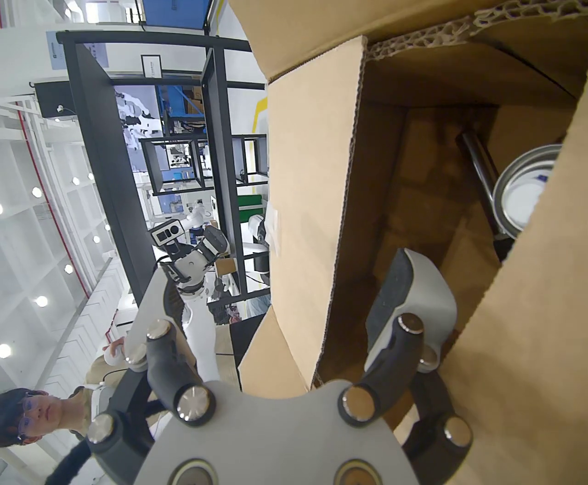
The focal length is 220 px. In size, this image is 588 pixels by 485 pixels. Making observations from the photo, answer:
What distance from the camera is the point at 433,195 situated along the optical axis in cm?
21.6

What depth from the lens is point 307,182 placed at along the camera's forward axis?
0.133 m

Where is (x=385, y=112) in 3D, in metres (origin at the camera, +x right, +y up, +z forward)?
(0.102, 0.135, 0.217)

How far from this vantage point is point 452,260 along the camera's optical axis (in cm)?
20.9

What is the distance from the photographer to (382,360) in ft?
0.206

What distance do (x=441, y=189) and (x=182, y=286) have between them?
463 mm

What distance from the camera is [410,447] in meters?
0.062

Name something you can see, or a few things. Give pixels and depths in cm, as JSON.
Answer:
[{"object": "box", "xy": [311, 160], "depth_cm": 12.4}]

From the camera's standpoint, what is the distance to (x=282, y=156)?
0.159 meters

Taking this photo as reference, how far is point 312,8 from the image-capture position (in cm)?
7.6

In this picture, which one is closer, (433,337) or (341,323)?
(433,337)

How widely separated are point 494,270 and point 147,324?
0.246m

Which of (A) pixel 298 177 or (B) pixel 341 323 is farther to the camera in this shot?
(B) pixel 341 323

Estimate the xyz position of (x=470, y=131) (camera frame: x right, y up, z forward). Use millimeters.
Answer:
(153, 95, 170)

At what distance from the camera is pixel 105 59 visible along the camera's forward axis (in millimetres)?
2323

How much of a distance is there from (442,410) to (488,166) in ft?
0.604

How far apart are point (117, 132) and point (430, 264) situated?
91.5 centimetres

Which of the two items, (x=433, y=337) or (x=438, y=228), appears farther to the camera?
(x=438, y=228)
